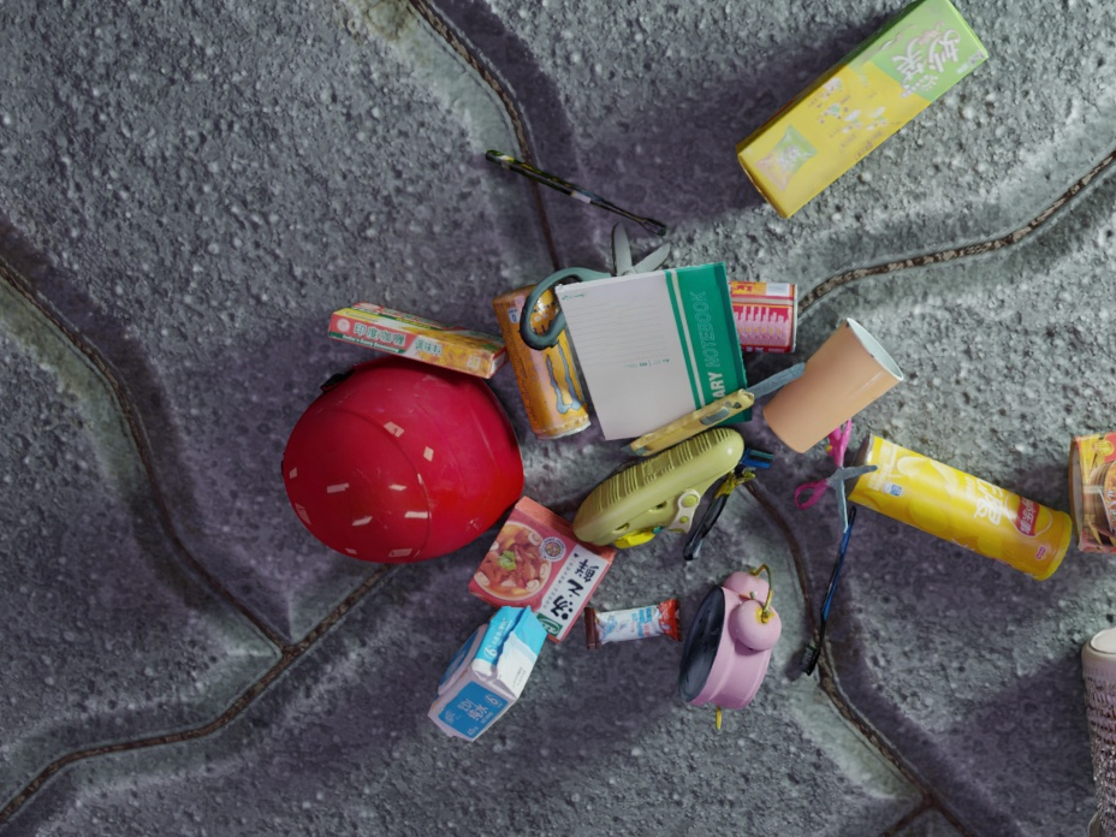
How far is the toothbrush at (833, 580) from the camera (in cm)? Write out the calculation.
Edges: (857, 509), (807, 675)
Real size across the line of sight ≈ 17.8 cm
Size in pixels = √((857 − 807)² + (675 − 509)²) = 173 px
Focal length ≈ 1100 px
Depth = focal length × real size ÷ size in pixels = 1100 × 17.8 ÷ 173 = 113.2 cm
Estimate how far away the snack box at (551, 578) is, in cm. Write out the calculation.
Edges: (492, 542), (589, 600)
Real size across the line of sight ≈ 11.5 cm
Size in pixels = √((589 − 492)² + (600 − 542)²) = 113 px
Depth = focal length × real size ÷ size in pixels = 1100 × 11.5 ÷ 113 = 111.9 cm
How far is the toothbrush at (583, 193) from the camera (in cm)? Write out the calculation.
Edges: (486, 152), (667, 232)
Real size across the line of sight ≈ 18.8 cm
Size in pixels = √((667 − 486)² + (232 − 152)²) = 198 px
Depth = focal length × real size ÷ size in pixels = 1100 × 18.8 ÷ 198 = 104.4 cm
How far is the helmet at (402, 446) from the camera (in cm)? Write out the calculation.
Edges: (281, 461), (522, 461)
Real size across the line of sight ≈ 23.2 cm
Size in pixels = 522 − 281 = 241 px
Depth = focal length × real size ÷ size in pixels = 1100 × 23.2 ÷ 241 = 105.9 cm
